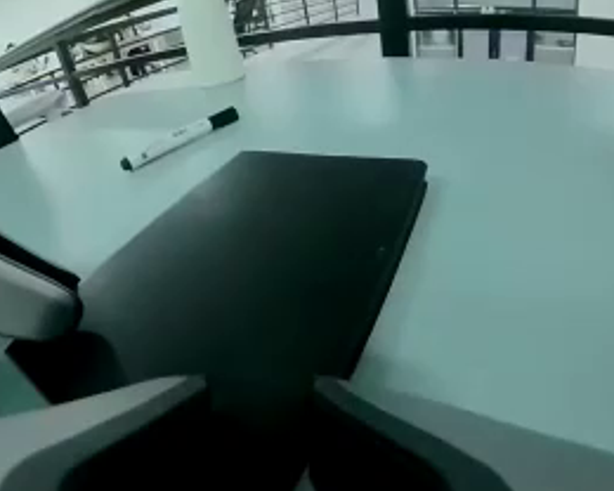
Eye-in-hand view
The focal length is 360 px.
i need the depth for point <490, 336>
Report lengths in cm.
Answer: 13.9 centimetres
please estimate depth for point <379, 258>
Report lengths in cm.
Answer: 16.2 centimetres
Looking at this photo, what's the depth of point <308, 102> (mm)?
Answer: 411 millimetres
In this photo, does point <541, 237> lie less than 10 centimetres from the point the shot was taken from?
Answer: no
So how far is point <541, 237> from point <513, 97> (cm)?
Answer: 24.2 centimetres
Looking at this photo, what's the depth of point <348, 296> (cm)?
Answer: 15.2 centimetres
